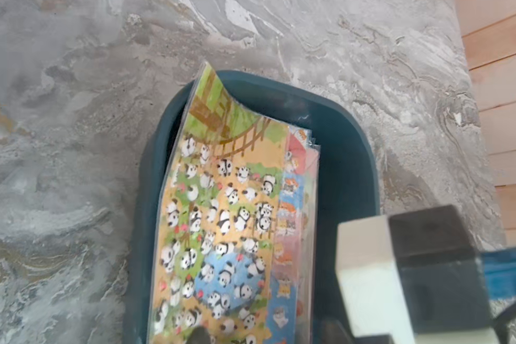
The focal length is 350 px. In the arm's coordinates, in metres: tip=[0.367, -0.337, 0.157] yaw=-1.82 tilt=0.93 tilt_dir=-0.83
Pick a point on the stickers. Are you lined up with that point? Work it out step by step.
Stickers: at (224, 208)
Where the gripper would land if lowered vertically: (156, 298)
Offset right in the image: about 0.042 m
Offset up in the image: about 0.041 m
Image right, in the arm's axes = (cos(yaw), sin(yaw)) = (cos(-1.82), sin(-1.82)) = (-0.247, -0.969)
Image up, in the arm's axes = (-sin(yaw), cos(yaw)) = (0.969, -0.247)
Move = offset right * image right + offset up * image up = 0.042 * (-0.247, -0.969) + 0.041 * (0.969, -0.247) = (0.029, -0.051) m
New position = tip + move = (0.367, -0.337) + (0.029, -0.051) = (0.396, -0.388) m
Distance to move = sqrt(0.029^2 + (-0.051)^2) = 0.059 m
Lined up (within 0.02 m)? 0.059 >= 0.02, so no
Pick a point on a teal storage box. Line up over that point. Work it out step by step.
Teal storage box: at (349, 153)
Where the gripper would land if lowered vertically: (156, 298)
Offset right in the image: about 0.127 m
Offset up in the image: about 0.078 m
Image right, in the arm's axes = (cos(yaw), sin(yaw)) = (cos(-1.82), sin(-1.82)) = (-0.247, -0.969)
Image up, in the arm's axes = (-sin(yaw), cos(yaw)) = (0.969, -0.247)
Move = offset right * image right + offset up * image up = 0.127 * (-0.247, -0.969) + 0.078 * (0.969, -0.247) = (0.044, -0.142) m
New position = tip + move = (0.367, -0.337) + (0.044, -0.142) = (0.411, -0.479) m
Distance to move = sqrt(0.044^2 + (-0.142)^2) = 0.149 m
Lined up already (within 0.02 m)? 0.149 >= 0.02, so no
